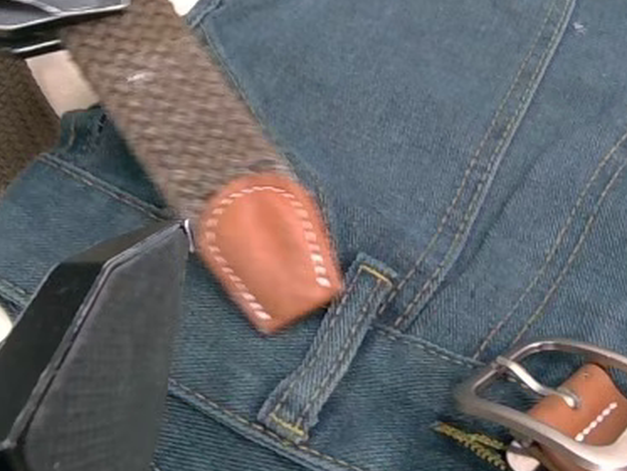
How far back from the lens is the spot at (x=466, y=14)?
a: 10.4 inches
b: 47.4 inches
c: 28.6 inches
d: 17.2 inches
a: 10.4 inches
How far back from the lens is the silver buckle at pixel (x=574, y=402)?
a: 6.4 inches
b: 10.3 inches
a: 6.4 inches
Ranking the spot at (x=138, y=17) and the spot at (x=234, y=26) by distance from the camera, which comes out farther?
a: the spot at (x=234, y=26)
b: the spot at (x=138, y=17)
a: the spot at (x=234, y=26)
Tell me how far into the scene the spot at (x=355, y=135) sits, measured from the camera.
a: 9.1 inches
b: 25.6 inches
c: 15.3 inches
a: 9.1 inches
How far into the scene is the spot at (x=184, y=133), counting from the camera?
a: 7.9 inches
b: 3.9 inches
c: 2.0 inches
a: 7.9 inches
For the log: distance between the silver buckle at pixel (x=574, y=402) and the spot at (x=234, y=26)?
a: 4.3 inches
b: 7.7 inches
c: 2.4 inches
b: 7.7 inches
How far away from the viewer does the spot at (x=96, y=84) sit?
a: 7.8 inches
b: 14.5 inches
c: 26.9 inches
a: 7.8 inches
